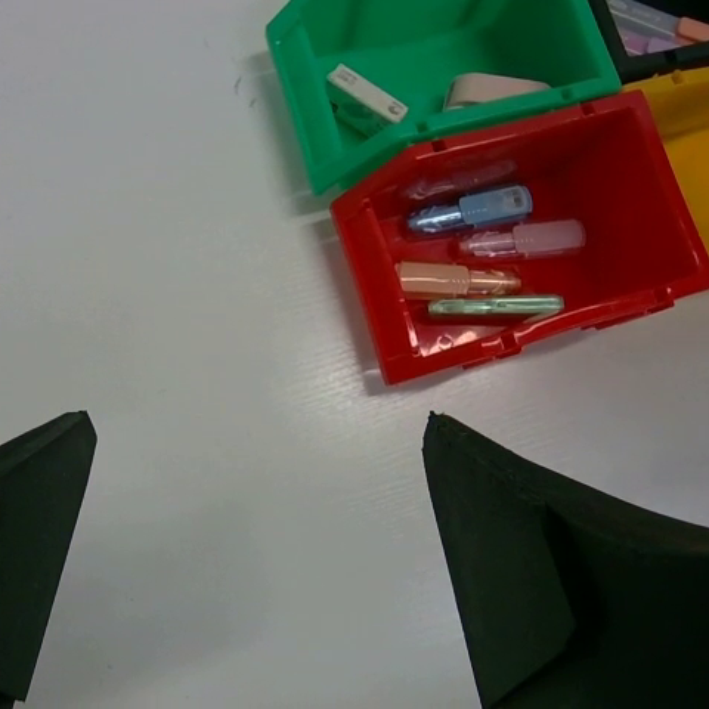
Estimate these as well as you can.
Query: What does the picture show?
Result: Dark gripper fingers are above a white surface with green, red, yellow and black plastic bins, some holding pens or markers and other small items.
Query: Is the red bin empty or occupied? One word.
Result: Occupied
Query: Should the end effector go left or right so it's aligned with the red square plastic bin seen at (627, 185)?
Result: right
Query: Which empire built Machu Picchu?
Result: The Inca Empire
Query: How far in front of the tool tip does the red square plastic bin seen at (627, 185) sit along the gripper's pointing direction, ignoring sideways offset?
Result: approximately 21.1 cm
